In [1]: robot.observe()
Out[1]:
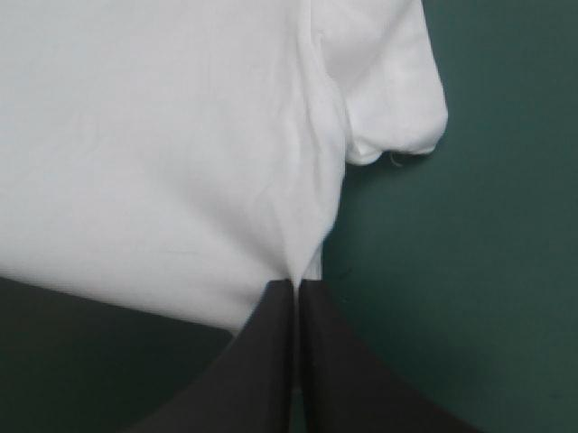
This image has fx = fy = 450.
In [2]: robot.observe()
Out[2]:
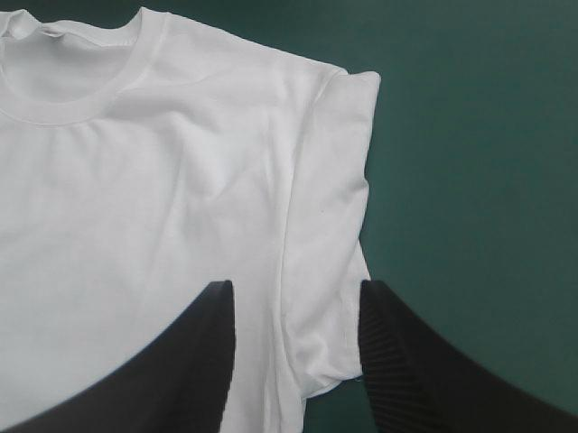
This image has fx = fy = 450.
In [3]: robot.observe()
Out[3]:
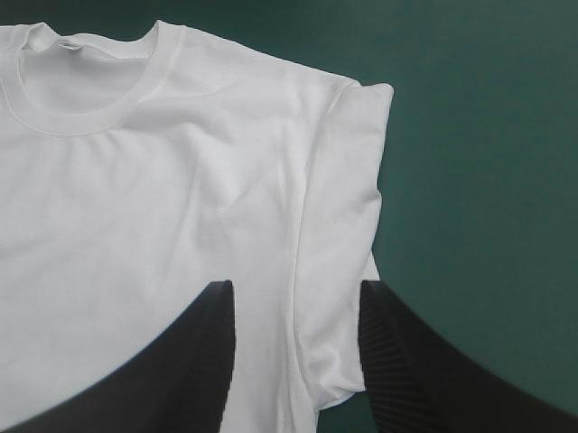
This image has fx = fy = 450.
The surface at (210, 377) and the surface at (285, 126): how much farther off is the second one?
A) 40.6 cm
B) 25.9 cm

B

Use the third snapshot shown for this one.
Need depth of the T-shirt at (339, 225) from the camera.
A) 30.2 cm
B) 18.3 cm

A

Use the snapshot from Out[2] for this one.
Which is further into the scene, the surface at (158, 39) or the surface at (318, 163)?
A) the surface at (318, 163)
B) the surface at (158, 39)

B

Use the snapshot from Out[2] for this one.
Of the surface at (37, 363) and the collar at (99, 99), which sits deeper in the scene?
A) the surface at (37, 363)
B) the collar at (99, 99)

B

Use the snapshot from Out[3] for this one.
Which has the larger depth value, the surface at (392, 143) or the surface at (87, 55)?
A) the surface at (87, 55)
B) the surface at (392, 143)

A

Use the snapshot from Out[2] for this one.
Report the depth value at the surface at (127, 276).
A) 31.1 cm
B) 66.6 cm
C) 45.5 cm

A

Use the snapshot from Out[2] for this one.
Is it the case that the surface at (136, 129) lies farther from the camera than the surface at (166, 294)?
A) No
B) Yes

B

